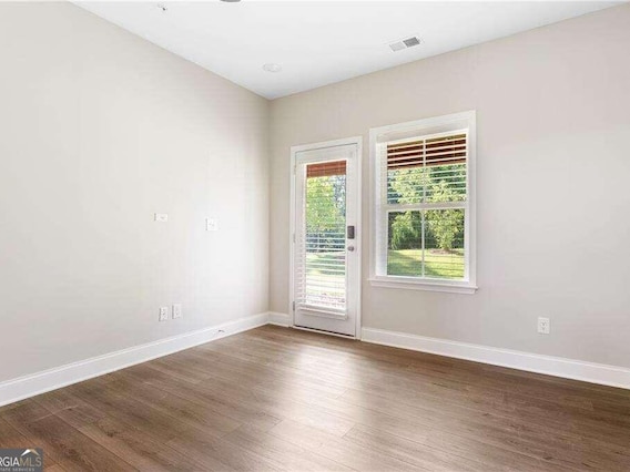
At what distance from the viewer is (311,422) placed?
212cm

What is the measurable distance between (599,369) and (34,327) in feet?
13.7

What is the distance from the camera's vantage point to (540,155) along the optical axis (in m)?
2.87

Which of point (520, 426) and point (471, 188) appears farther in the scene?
point (471, 188)

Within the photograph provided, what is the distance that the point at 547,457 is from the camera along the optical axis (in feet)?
5.75

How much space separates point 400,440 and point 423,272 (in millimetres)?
1808

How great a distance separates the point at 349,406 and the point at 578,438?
4.27 feet

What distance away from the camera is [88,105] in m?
2.85

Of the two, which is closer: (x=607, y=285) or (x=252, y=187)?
(x=607, y=285)

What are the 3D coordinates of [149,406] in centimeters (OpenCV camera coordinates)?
(-109, 112, 237)

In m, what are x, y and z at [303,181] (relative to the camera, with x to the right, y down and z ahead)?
(-0.14, -0.67, 4.30)

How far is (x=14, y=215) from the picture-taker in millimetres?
2459

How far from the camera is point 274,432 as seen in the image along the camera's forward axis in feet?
6.63

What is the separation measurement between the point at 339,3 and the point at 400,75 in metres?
1.15

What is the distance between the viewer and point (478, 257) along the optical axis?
315 centimetres

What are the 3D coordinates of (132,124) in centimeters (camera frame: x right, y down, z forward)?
(-159, -98, 314)

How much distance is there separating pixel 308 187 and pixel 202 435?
9.49ft

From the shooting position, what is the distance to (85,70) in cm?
283

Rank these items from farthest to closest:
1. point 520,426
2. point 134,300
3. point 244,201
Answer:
point 244,201, point 134,300, point 520,426

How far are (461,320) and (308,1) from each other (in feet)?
9.72

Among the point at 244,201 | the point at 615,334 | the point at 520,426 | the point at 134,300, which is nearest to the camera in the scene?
the point at 520,426

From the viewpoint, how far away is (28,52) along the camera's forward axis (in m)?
2.53

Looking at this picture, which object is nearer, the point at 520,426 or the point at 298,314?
the point at 520,426
